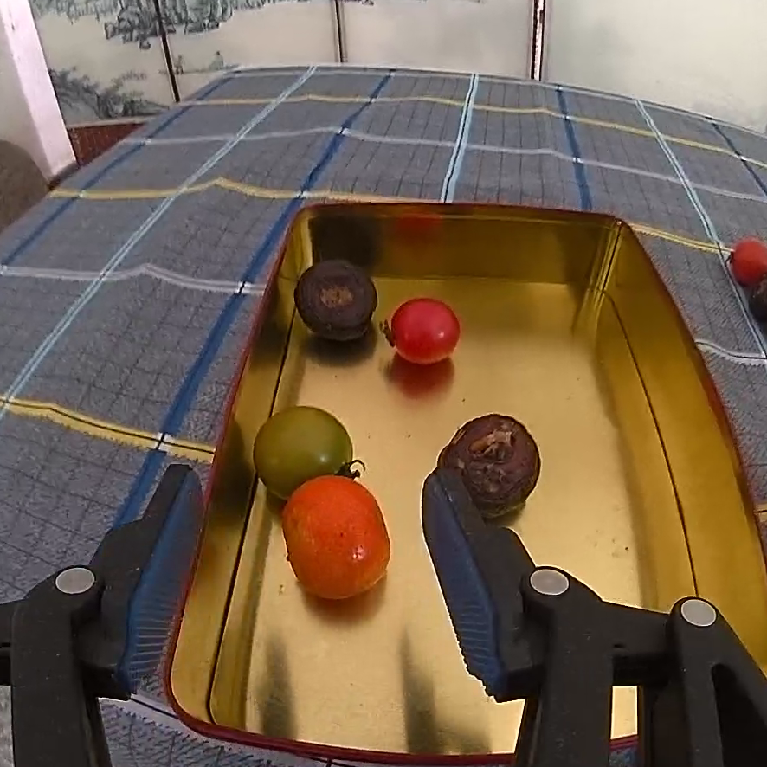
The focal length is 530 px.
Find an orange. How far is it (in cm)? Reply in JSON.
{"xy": [332, 520], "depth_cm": 15.4}
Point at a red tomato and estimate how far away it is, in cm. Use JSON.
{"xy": [424, 329], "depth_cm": 23.0}
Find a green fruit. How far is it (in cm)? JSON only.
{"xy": [299, 447], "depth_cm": 18.2}
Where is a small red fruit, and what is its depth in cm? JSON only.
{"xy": [750, 259], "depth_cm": 25.1}
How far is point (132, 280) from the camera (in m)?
0.320
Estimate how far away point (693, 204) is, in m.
0.338
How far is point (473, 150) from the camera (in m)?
0.417
